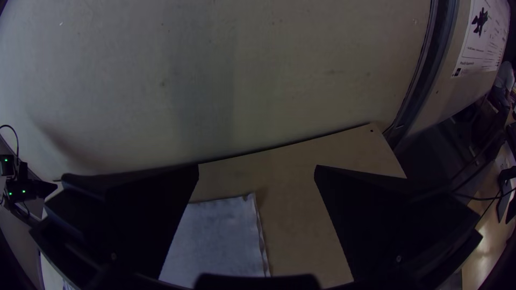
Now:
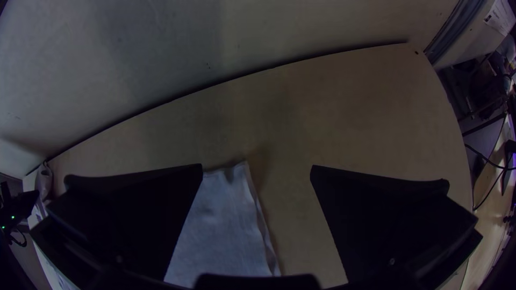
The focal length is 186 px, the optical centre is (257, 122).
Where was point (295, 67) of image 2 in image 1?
[285, 148]
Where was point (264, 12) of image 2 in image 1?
[269, 120]
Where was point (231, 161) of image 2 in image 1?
[246, 193]
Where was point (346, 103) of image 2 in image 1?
[311, 167]
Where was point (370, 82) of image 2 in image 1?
[329, 155]
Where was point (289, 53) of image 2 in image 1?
[283, 139]
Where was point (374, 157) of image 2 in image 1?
hidden
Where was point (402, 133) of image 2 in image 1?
hidden
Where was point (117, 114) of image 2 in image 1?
[177, 160]
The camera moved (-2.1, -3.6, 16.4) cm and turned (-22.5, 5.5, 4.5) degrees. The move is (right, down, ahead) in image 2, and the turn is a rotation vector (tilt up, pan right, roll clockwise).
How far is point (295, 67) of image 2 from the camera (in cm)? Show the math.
Match in image 1: (285, 148)
Lens distortion: small
With the camera's turn undone = (285, 148) rotated by (22.5, -5.5, -4.5) degrees = (266, 72)
Disparity in x = 266 - 295 = -29 px
Pixels from centre = 266 - 257 = 9 px
Depth = (focal length * move right - pixels from centre * move ahead) / disparity = (186 * (-2.1) - 9 * 16.4) / (-29) = (-390.6 - 147.6) / (-29) = -538.2 / (-29) = 18.6 cm
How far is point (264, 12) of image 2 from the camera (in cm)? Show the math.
Match in image 1: (269, 120)
Lens distortion: too large to triangulate
Depth by eye ≈ 13.6 cm
